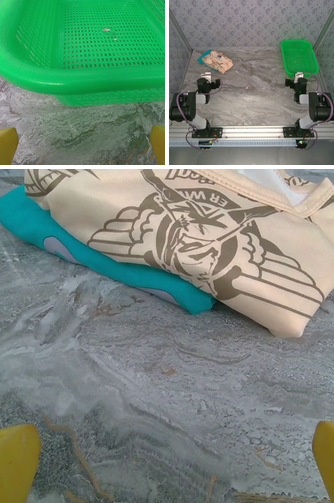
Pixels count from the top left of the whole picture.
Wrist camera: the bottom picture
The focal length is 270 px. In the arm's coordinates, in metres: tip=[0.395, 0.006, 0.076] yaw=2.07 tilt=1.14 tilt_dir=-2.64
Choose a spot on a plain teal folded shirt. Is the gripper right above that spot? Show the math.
Plain teal folded shirt: pixel (119, 273)
Spot straight below the gripper: (175, 478)
Error right in the image ≈ -0.041 m
Error up in the image ≈ 0.138 m
Image right, in the arm's axes = (cos(yaw), sin(yaw)) = (cos(2.07), sin(2.07)) = (-0.479, 0.878)
Image up, in the arm's axes = (-sin(yaw), cos(yaw)) = (-0.878, -0.479)
Move = error right · image right + error up · image up = -0.041 · (-0.479, 0.878) + 0.138 · (-0.878, -0.479) = (-0.102, -0.102) m
New position = tip + move = (0.395, 0.006) + (-0.102, -0.102) = (0.293, -0.096) m
Length of the move = √((-0.102)² + (-0.102)²) = 0.144 m
Lined up (within 0.02 m)? 0.144 ≥ 0.02, so no
